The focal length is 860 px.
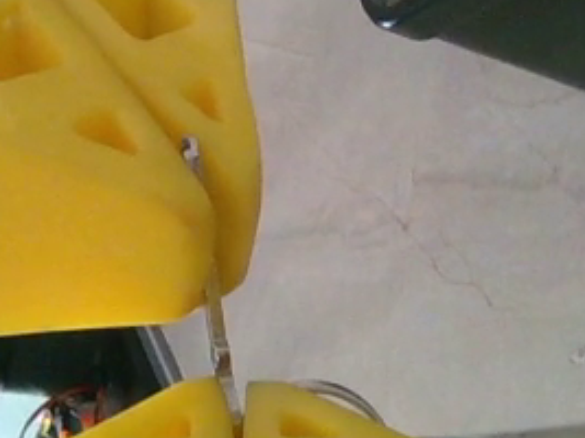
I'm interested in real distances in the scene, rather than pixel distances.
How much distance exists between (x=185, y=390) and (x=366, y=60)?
29.6 cm

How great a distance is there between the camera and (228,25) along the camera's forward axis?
0.101m

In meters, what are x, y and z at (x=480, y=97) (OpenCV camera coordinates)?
(0.067, -0.044, 0.312)

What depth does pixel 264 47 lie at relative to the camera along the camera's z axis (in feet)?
1.446

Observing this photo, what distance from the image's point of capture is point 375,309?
13.48 inches

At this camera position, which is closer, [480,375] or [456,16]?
[456,16]

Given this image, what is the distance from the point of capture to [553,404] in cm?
27.2

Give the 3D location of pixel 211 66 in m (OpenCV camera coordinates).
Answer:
(-0.009, -0.017, 0.096)

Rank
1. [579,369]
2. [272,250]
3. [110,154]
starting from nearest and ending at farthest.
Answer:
[110,154]
[579,369]
[272,250]

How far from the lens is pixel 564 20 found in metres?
0.225

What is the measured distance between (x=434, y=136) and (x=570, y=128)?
6.0 centimetres

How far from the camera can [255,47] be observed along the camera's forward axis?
447mm

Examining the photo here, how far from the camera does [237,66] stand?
0.098m

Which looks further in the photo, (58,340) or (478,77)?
(58,340)

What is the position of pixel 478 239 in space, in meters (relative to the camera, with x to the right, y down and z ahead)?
(0.063, 0.006, 0.305)

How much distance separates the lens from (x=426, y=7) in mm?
216

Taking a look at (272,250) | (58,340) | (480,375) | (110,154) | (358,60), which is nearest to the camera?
(110,154)

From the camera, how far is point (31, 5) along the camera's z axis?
8.8 centimetres

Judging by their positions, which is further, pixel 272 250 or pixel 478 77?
pixel 272 250

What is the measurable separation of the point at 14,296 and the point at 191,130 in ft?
0.081

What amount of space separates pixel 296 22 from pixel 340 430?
0.356 metres

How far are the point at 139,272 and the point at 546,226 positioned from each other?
0.218 metres

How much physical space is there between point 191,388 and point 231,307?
0.341 metres
